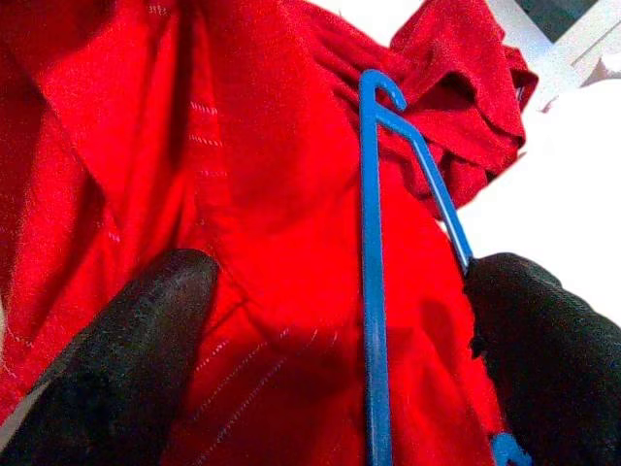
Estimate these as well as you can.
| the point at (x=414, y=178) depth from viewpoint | 16.8 cm. |
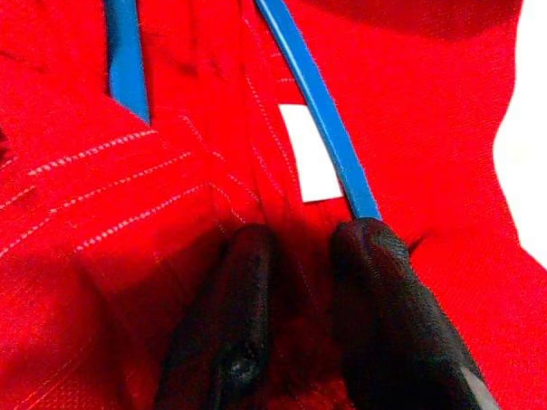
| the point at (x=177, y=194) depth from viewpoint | 8.6 cm. |
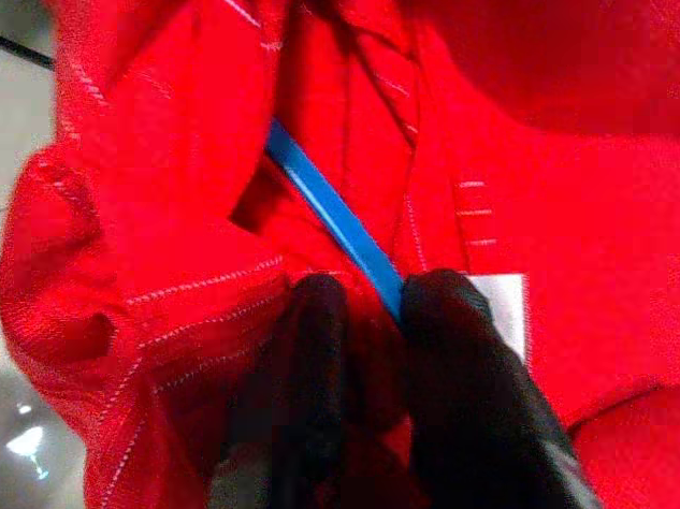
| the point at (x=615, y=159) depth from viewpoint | 9.3 cm. |
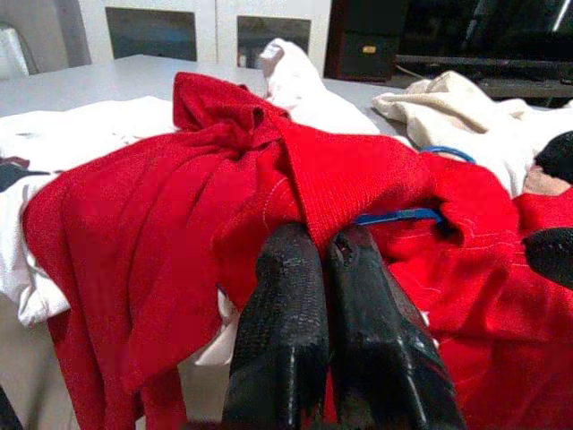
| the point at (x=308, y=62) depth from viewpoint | 51.1 cm. |
